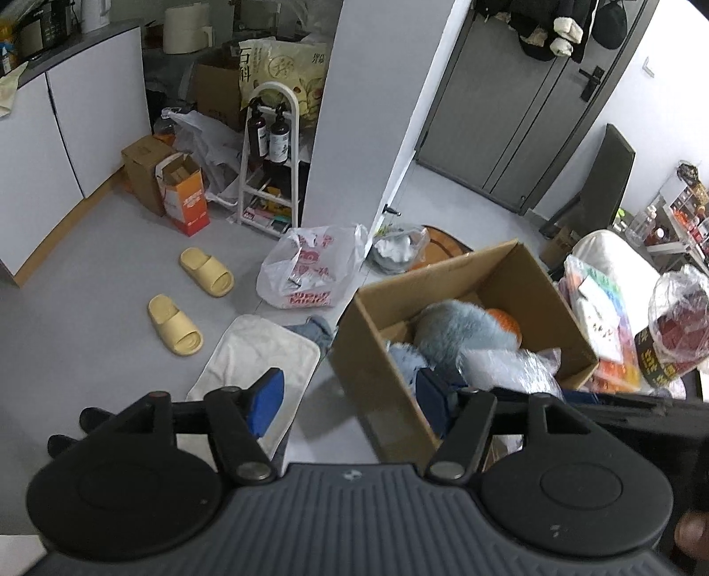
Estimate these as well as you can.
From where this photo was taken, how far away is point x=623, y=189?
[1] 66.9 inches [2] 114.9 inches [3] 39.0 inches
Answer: 3
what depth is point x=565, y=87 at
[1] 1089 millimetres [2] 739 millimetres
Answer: 1
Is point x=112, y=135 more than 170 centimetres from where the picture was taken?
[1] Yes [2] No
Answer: 2
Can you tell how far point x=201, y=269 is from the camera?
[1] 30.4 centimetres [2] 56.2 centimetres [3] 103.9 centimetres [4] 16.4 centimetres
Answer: 3
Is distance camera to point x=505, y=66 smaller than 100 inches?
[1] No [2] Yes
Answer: 2
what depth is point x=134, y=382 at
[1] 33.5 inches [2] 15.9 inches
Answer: 1
